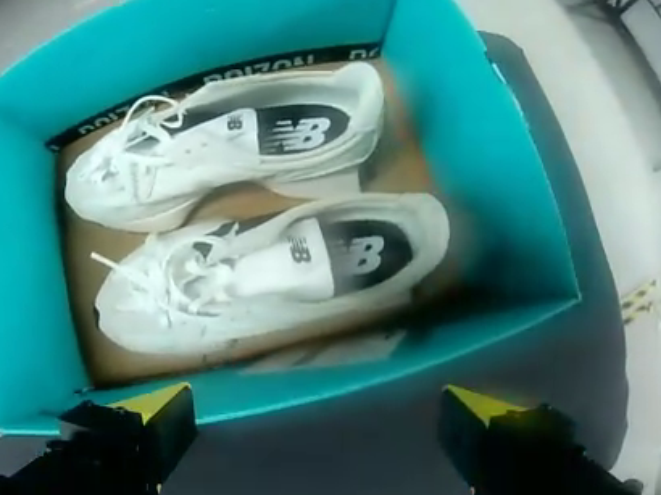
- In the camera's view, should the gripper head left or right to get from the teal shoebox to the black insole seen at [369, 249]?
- right
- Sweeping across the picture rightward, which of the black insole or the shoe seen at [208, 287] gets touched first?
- the shoe
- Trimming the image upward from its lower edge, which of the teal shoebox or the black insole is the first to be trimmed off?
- the black insole
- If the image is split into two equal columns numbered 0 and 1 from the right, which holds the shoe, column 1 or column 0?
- column 1
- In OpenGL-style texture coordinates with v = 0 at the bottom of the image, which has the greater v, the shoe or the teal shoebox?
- the teal shoebox
